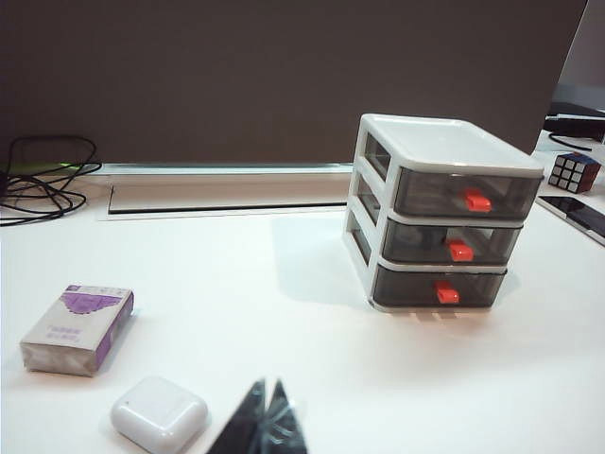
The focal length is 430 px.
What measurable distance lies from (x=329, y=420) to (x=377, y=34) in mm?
565

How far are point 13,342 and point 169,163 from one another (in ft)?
1.280

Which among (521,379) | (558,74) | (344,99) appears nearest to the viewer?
(521,379)

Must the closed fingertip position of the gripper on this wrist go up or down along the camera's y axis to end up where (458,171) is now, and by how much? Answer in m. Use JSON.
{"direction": "up", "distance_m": 0.085}

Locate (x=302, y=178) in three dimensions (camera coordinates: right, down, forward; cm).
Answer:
(-1.5, -8.7, 74.5)

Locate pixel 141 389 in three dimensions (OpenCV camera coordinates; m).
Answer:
(-0.114, 0.108, 0.290)

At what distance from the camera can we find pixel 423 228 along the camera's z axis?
388 mm

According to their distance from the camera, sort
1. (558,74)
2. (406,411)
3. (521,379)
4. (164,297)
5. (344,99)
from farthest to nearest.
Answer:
1. (558,74)
2. (344,99)
3. (164,297)
4. (521,379)
5. (406,411)

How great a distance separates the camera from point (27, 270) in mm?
431

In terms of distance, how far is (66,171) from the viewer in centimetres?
63.9

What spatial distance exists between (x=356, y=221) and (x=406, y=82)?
0.317 m

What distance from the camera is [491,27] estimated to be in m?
0.703

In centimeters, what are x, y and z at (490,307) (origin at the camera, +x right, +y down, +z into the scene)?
(18.9, 8.4, 45.3)

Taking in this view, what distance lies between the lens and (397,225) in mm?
390

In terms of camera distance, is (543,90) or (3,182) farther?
(543,90)

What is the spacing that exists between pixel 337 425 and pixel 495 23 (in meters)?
0.678

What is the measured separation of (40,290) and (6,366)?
98mm

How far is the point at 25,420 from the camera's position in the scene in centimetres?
28.3

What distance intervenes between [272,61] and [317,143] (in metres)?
0.152

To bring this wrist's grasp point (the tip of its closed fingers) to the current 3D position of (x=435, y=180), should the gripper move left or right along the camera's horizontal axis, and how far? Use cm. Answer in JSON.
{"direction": "right", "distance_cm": 11.5}

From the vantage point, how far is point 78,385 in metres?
0.314

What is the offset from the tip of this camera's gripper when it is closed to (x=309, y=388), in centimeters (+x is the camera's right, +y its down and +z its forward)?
(0.9, 8.6, 23.8)

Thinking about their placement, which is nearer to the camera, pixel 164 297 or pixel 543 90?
pixel 164 297

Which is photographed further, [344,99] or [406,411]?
[344,99]

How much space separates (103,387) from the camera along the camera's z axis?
314mm

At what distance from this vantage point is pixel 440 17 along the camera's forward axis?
0.671m

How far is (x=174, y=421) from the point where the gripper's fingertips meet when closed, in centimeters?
21.2
